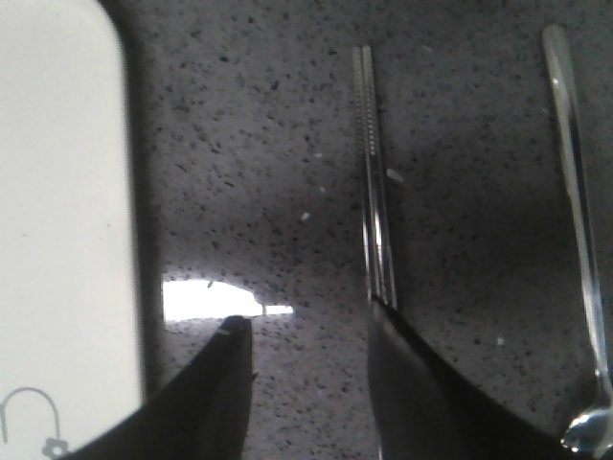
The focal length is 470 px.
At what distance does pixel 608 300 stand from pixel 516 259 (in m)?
0.040

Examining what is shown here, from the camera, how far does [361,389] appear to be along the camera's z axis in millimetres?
191

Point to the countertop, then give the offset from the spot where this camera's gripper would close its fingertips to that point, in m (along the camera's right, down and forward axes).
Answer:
[259,230], offset (-0.020, -0.027, 0.068)

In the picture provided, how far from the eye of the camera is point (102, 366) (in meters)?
0.189

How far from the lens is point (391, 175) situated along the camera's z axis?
0.183m

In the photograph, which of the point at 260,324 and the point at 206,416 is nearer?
the point at 206,416

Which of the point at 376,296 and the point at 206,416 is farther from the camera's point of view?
the point at 376,296

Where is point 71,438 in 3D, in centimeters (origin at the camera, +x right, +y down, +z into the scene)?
(-9.4, 8.9, 19.2)

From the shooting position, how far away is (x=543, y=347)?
0.188m

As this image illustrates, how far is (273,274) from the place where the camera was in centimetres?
18.7

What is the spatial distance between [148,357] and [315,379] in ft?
0.221

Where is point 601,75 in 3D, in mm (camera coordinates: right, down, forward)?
(111, -54, 178)

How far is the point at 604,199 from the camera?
18.2 centimetres

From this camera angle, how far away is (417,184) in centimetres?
18.3

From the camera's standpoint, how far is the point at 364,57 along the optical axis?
17.8cm

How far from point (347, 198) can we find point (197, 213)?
5.9 cm

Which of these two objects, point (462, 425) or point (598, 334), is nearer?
point (462, 425)

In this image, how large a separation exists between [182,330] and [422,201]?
0.108m
